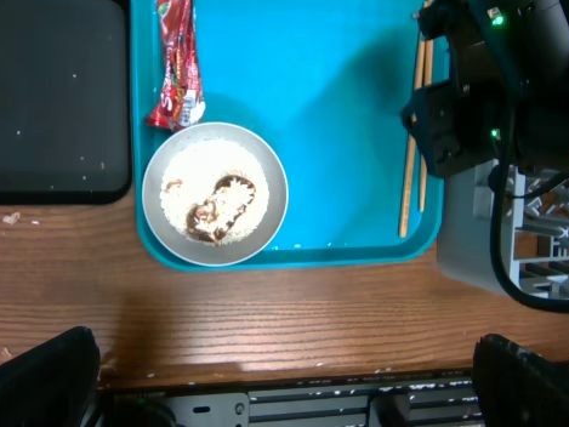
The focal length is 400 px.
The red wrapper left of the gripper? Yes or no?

yes

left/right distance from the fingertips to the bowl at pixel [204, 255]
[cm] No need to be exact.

left 7 cm

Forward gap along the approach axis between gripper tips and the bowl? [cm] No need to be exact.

about 22 cm

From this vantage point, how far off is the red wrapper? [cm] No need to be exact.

about 32 cm

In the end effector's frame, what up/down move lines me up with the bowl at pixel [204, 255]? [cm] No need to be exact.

down 11 cm

